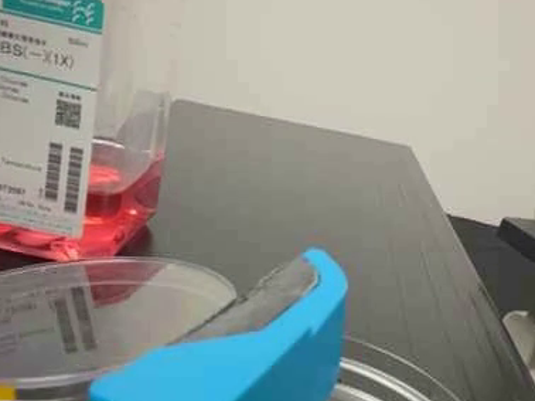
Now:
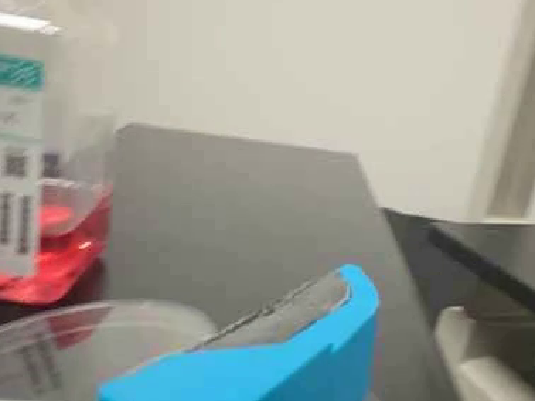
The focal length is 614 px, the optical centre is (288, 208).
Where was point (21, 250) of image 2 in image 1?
[68, 207]
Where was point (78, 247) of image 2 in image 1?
[127, 212]
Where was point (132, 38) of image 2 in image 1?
[184, 23]
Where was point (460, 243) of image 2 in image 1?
[532, 237]
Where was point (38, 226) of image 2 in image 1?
[87, 184]
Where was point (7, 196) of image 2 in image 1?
[57, 148]
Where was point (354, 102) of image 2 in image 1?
[406, 100]
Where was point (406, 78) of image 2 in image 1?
[463, 78]
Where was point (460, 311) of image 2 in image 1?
[525, 316]
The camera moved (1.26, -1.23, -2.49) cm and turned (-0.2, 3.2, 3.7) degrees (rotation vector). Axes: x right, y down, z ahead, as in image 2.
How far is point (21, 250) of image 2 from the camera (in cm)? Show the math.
In image 1: (68, 207)
Lens distortion: small
Corrected for the turn = (68, 207) rotated by (0.2, -3.2, -3.7) degrees = (29, 220)
Disparity in y = 220 − 250 = -30 px
Pixels from centre = 220 − 208 = 12 px
Depth = (focal length × move down − pixels from centre × move ahead) / disparity = (614 × (-1.23) − 12 × (-2.49)) / (-30) = (-755.22 − (-29.88)) / (-30) = -725.34 / (-30) = 24.2 cm
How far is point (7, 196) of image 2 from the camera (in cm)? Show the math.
In image 1: (57, 148)
Lens distortion: small
Corrected for the turn = (57, 148) rotated by (0.2, -3.2, -3.7) degrees = (13, 161)
Disparity in y = 161 − 196 = -35 px
Pixels from centre = 161 − 208 = -47 px
Depth = (focal length × move down − pixels from centre × move ahead) / disparity = (614 × (-1.23) − (-47) × (-2.49)) / (-35) = (-755.22 − 117.03) / (-35) = -872.25 / (-35) = 24.9 cm
